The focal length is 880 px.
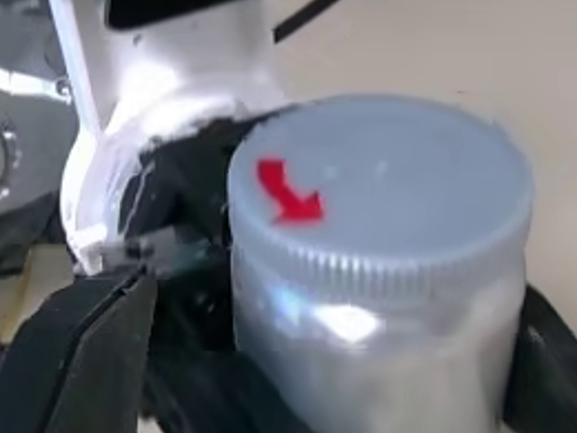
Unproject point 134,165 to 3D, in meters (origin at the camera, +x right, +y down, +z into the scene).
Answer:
(-0.036, -0.012, 0.206)

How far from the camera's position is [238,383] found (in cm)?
15.4

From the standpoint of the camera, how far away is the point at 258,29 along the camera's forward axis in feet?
0.708

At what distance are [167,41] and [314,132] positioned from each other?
6.5 centimetres

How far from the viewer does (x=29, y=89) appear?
9.70 inches

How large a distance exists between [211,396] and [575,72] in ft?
1.323

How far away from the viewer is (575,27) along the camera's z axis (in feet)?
1.788

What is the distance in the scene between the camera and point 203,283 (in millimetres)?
172

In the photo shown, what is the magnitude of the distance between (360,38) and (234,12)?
0.392 metres

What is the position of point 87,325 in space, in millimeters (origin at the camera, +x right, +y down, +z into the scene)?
(-23, 13, 101)

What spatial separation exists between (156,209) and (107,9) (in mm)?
43

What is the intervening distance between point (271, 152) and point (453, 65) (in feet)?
1.329

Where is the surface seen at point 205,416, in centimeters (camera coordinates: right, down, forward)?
(-1.5, 3.6, 15.6)

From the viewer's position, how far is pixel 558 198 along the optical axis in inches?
15.79

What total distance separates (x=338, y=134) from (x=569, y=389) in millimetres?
70

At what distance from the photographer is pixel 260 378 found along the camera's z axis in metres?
0.152

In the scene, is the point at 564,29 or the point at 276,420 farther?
the point at 564,29

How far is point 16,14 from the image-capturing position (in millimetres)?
257

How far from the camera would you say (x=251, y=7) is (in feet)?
0.692
